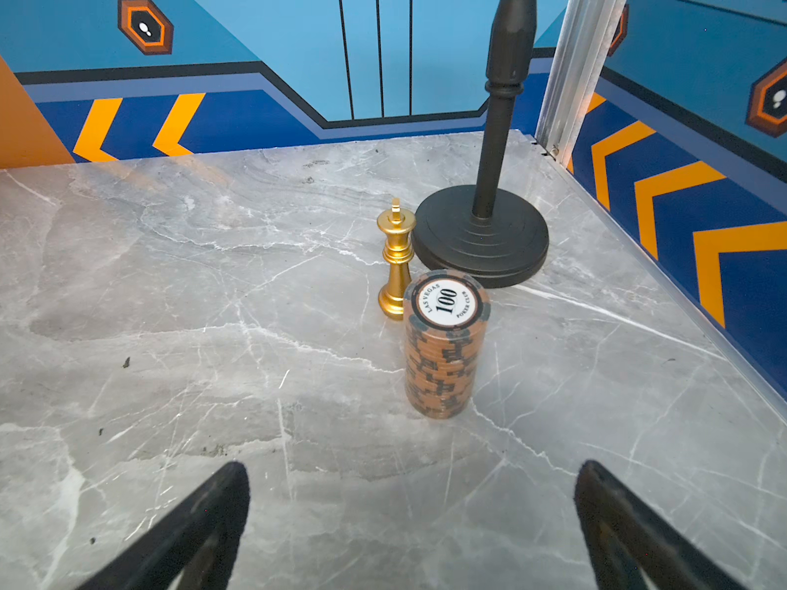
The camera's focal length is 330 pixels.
<question>Is the fingertip distance to the black round-based stand near (482, 241) shorter than 310 mm? Answer in JSON.</question>
<answer>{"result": true}</answer>
